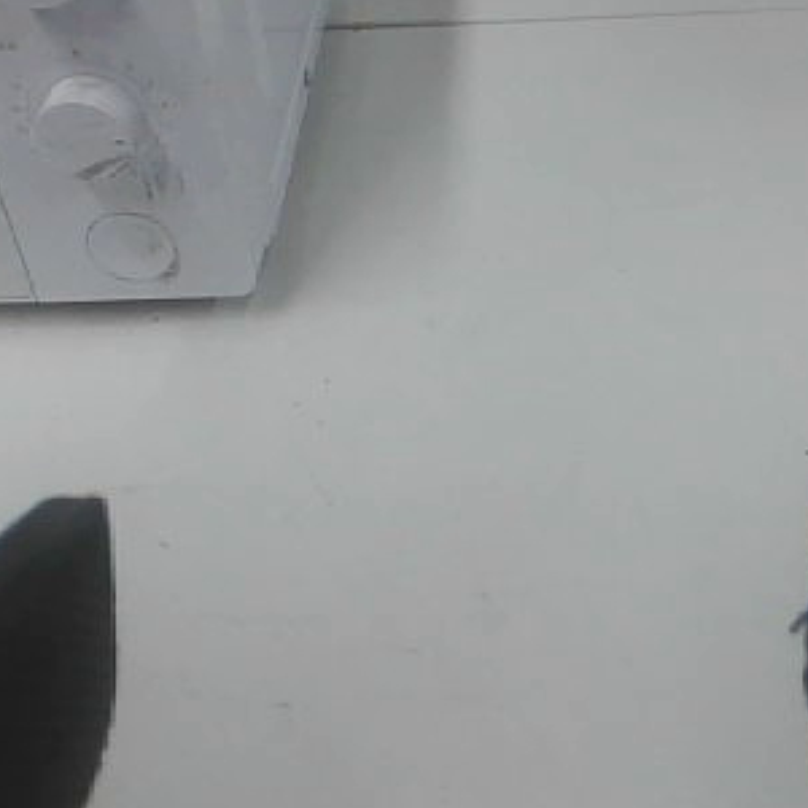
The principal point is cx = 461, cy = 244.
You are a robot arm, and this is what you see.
Tell me the x, y and z of the round button as seen from the camera, in centimeters, with x right, y down, z forward.
(-13.2, 0.3, 54.2)
